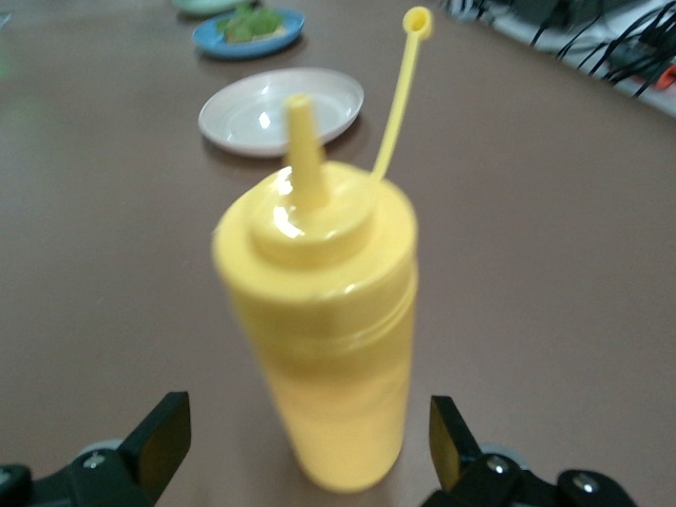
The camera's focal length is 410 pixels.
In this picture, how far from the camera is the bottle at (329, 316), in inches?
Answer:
4.5 inches
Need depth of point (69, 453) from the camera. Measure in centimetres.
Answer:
24.5 centimetres
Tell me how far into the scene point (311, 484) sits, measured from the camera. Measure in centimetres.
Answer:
22.2 centimetres
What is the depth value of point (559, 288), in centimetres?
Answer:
30.0 centimetres
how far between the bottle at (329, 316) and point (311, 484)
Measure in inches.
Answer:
6.1 inches
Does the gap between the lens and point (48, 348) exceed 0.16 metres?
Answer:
yes
